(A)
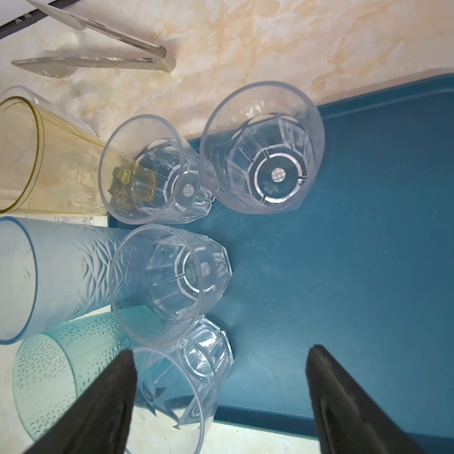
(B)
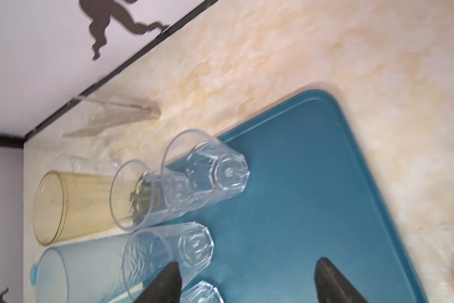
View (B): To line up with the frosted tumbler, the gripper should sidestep left.
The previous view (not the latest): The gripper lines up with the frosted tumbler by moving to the left.
